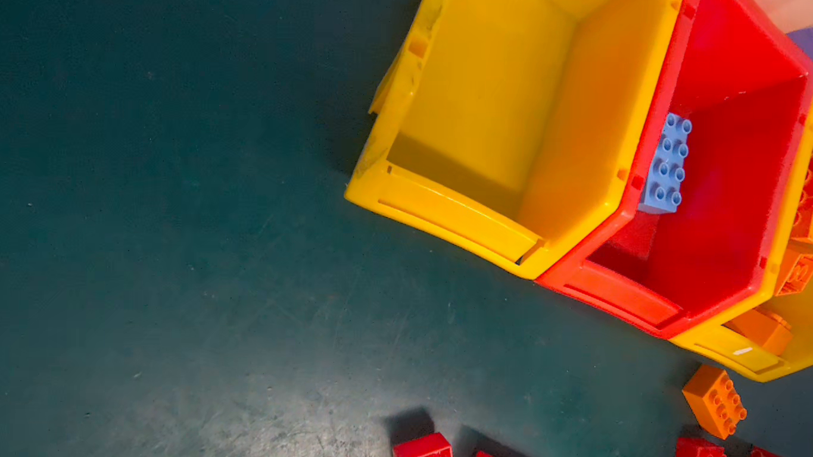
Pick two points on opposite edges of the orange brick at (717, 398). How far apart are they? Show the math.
Actual span ≈ 3.8 cm
Edges: (693, 412), (735, 390)
Span in the image = √((735 - 693)² + (412 - 390)²) = 47 px
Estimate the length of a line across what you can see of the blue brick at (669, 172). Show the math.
Actual span ≈ 6.7 cm
Edges: (656, 213), (686, 119)
Span in the image = √((686 - 656)² + (213 - 119)²) = 99 px
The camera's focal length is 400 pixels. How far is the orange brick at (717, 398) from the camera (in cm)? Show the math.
Distance from the camera = focal length · actual span / span in the image = 400 · 3.8 / 47 = 32.3 cm
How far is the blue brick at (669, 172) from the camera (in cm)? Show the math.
Distance from the camera = focal length · actual span / span in the image = 400 · 6.7 / 99 = 27.1 cm
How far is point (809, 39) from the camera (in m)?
0.333
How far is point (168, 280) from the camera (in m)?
0.200
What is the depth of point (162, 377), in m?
0.201
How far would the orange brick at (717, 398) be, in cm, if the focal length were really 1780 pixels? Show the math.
Distance from the camera = focal length · actual span / span in the image = 1780 · 3.8 / 47 = 143.9 cm
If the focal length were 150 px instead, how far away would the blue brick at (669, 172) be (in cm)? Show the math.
Distance from the camera = focal length · actual span / span in the image = 150 · 6.7 / 99 = 10.2 cm
